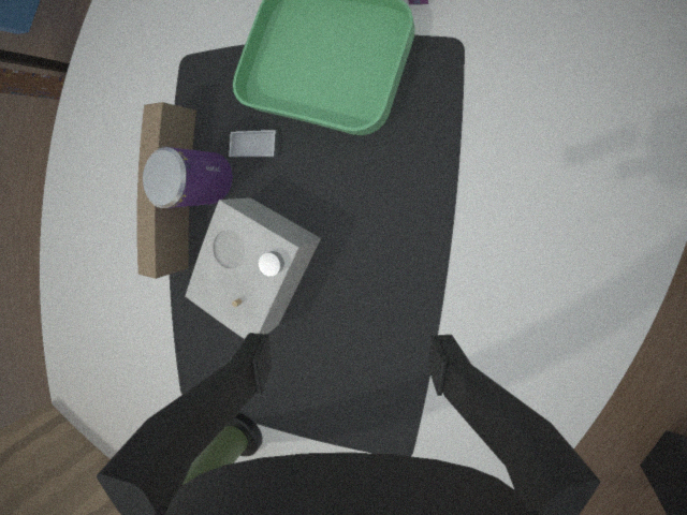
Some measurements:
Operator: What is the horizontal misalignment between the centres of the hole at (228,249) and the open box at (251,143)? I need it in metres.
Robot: 0.133
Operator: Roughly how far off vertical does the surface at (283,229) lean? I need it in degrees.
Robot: 0
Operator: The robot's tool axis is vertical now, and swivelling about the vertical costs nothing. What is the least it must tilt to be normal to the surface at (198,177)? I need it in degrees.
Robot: 90
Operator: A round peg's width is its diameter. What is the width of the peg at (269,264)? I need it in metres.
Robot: 0.026
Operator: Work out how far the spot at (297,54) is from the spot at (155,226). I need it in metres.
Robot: 0.299
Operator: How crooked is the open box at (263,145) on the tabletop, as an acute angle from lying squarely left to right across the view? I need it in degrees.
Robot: 4
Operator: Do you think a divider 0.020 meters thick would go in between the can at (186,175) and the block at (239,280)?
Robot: Yes.
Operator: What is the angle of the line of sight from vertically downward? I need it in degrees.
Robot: 18
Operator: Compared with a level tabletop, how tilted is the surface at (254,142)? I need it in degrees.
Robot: 0
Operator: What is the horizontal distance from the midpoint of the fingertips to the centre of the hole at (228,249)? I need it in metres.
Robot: 0.202
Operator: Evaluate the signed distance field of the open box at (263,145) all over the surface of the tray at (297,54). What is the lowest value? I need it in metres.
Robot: 0.021
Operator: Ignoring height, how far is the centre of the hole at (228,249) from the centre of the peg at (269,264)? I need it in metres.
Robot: 0.062
